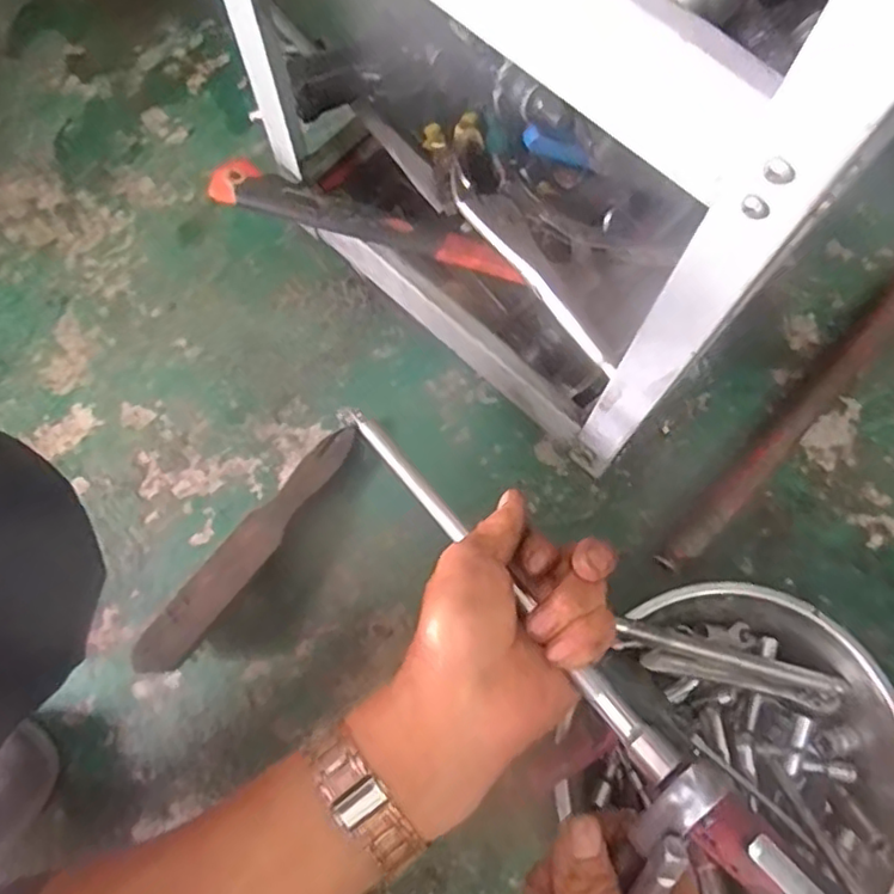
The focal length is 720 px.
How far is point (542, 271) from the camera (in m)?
0.521
